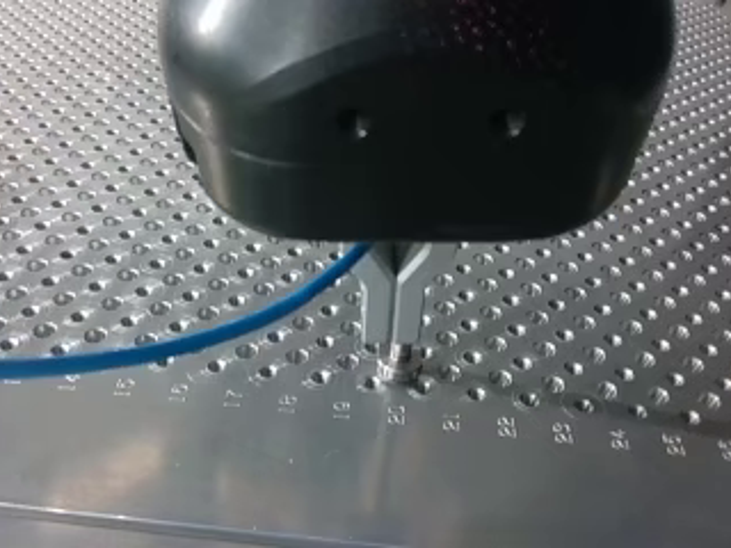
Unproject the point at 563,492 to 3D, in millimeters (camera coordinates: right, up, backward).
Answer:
(66, -72, -232)

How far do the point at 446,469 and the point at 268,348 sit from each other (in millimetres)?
85

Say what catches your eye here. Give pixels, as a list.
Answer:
- thin blue cable [131, 355]

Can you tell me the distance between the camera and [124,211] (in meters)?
0.34

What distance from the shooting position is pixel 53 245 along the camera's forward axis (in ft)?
1.03

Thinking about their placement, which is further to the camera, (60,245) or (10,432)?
(60,245)

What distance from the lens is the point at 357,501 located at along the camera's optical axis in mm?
220

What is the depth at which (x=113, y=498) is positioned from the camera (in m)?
0.21

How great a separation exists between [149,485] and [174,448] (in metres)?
0.02

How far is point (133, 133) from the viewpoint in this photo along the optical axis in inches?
15.99

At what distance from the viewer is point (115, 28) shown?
0.54 meters

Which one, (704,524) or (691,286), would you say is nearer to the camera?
(704,524)

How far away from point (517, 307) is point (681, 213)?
0.454 ft

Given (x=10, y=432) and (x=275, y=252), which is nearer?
(x=10, y=432)

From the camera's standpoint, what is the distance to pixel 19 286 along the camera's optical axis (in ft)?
0.95

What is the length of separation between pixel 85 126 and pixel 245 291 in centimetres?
18.3

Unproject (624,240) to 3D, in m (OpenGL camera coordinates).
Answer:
(0.131, 0.017, -0.359)

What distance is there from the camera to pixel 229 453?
23.1cm
